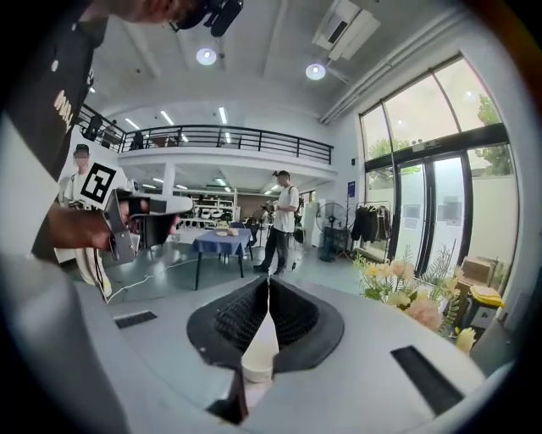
Tell me: the surface at (373,238) or the surface at (347,252), which is nearer the camera? Use a full sentence.

Of the surface at (373,238) and the surface at (347,252), nearest the camera position is the surface at (373,238).

Could you estimate how far the surface at (236,140) is from the camera? (Unit: metres) Use a full sentence.

The surface at (236,140) has a depth from the camera of 3.56 meters.

how far away is the surface at (347,252) from the surface at (236,140)
(Unit: metres) Use a full sentence.

The actual distance between the surface at (236,140) and the surface at (347,252) is close to 4.60 meters.

Quick one: the surface at (324,231) or the surface at (283,227), which is farther out from the camera? Use a full sentence.

Ranking the surface at (283,227) and the surface at (324,231) by depth, the farther comes out as the surface at (324,231).

Need the closer of the surface at (380,234) and the surface at (227,161) to the camera. Use a full sentence.

The nearer to the camera, of the surface at (380,234) and the surface at (227,161), is the surface at (380,234).

